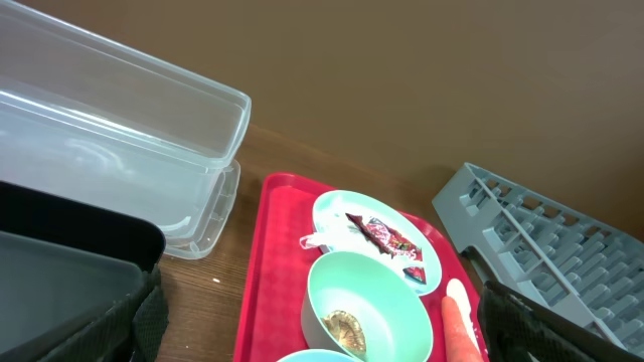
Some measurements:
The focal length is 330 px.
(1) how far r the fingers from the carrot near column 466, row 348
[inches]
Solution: 11.8 inches
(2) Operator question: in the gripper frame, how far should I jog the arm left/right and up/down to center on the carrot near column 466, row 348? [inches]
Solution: 5.7 inches to the right; 8.6 inches down
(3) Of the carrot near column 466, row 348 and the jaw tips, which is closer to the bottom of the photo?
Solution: the carrot near column 466, row 348
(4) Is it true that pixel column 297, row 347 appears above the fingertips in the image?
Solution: no
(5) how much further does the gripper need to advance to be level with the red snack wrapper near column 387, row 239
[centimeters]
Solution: 27.7 centimeters
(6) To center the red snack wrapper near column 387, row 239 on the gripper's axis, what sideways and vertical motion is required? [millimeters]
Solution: 85 millimeters to the right; 182 millimeters down
